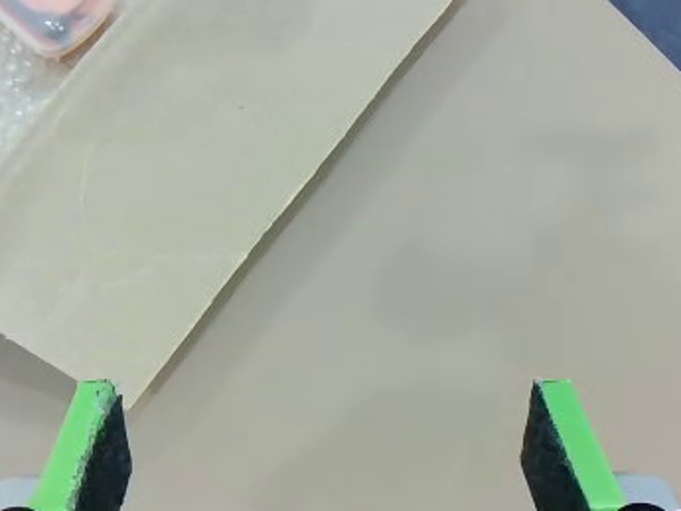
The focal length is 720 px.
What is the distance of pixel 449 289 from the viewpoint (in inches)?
16.12

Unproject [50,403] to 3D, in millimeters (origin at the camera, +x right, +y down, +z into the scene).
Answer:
(-160, 82, 366)

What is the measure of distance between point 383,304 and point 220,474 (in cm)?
13.3

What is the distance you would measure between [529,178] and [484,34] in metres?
0.094

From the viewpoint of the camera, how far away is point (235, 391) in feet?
1.265

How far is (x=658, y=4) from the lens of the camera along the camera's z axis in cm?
144.1

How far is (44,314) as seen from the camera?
308 mm

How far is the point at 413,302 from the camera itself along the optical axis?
1.330ft

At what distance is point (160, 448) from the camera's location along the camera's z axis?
1.236 feet

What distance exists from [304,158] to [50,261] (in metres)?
0.138

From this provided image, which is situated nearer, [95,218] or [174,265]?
[95,218]

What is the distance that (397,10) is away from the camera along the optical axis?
14.48 inches

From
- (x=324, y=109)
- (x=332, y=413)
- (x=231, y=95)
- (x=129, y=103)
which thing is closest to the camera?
(x=129, y=103)

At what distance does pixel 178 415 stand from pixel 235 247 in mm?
101

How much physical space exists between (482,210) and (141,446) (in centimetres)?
23.8

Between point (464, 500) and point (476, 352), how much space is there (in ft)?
0.296

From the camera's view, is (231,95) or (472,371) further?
(472,371)

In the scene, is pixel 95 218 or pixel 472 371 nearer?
pixel 95 218

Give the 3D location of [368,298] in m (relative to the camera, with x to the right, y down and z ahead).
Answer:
(0.015, 0.024, 0.401)

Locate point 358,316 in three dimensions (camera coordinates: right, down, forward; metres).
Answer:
(0.010, 0.034, 0.399)

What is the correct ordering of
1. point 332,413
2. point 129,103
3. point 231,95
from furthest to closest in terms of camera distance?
point 332,413 → point 231,95 → point 129,103

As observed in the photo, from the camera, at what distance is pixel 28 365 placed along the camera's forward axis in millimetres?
365

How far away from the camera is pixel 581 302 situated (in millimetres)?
424
